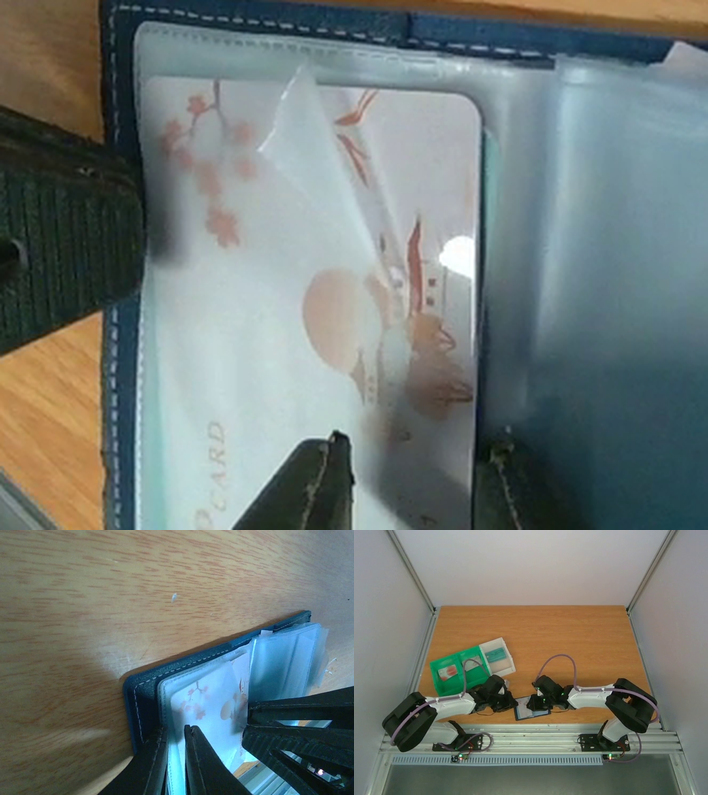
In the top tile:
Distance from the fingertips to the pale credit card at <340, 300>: 23 mm.
